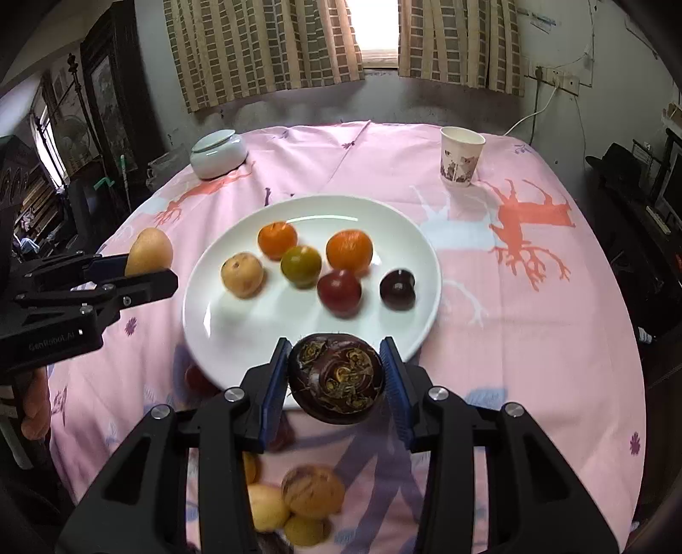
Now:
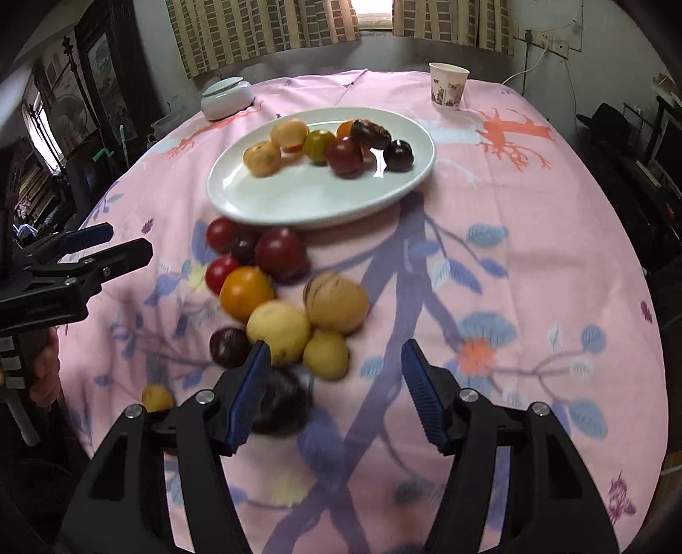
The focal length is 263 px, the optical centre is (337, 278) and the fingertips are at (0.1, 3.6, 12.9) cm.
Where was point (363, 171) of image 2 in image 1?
[357, 310]
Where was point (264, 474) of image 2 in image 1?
out of view
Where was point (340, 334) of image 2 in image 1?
[317, 516]
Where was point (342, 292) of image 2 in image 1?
[316, 502]
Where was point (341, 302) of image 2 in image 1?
[316, 507]
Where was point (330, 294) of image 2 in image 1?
[306, 502]
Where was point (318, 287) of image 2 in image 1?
[294, 494]
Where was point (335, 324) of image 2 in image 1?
[312, 517]
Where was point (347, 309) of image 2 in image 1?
[322, 510]
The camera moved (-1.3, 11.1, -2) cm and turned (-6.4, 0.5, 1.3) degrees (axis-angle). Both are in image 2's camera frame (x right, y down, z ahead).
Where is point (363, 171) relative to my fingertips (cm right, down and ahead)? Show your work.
Same point in image 1: (357, 310)
Lens distortion: small
With the camera's turn undone = (357, 310) rotated by (6.4, -0.5, -1.3) degrees = (355, 280)
Disparity in y = 280 - 171 = 109 px
Pixels from centre = 280 - 278 = 2 px
Depth = (focal length * move down - pixels from centre * move ahead) / disparity = (263 * 11.1 - 2 * (-2)) / 109 = (2919.3 - (-4)) / 109 = 2923.3 / 109 = 26.8 cm
Right of the camera ~ 2.9 cm
Down from the camera ~ -11.6 cm
Offset = (right, down, depth) - fingertips = (2.9, -11.6, 26.8) - (0.1, 3.6, 12.9) = (2.8, -15.2, 13.9) cm
Is that point where the fingertips would close? no
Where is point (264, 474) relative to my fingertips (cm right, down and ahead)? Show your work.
Same point in image 1: out of view, so can't triangulate
Depth ~ 11.9 cm
Right of the camera ~ -4.3 cm
Down from the camera ~ 11.6 cm
Offset = (right, down, depth) - fingertips = (-4.3, 11.6, 11.9) - (0.1, 3.6, 12.9) = (-4.4, 8.0, -1.0) cm
Is that point where the fingertips would close? no
